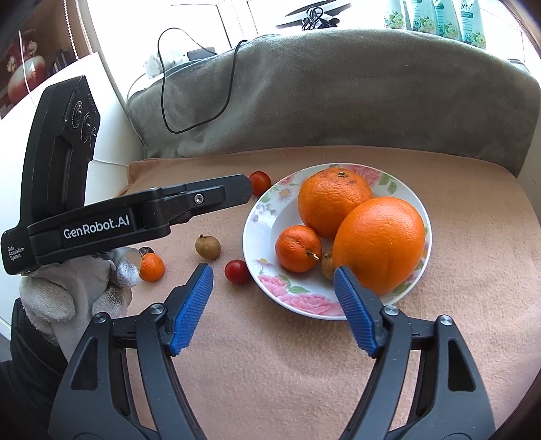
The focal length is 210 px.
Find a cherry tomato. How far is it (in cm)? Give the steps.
Position in the image: (237, 271)
Endpoints: (231, 260), (241, 285)
Span in pixels = sqrt((241 - 231)^2 + (285 - 260)^2) = 27 px
True span: about 2.6 cm
Depth = focal length * true span / span in pixels = 210 * 2.6 / 27 = 20.2 cm
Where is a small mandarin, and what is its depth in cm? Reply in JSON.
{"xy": [297, 248], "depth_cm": 16.5}
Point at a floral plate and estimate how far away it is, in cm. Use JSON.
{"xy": [290, 298], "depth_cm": 14.7}
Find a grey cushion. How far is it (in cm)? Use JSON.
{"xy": [338, 94], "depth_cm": 22.4}
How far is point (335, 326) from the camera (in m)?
0.143
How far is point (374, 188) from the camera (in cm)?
21.0
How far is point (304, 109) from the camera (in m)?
0.251
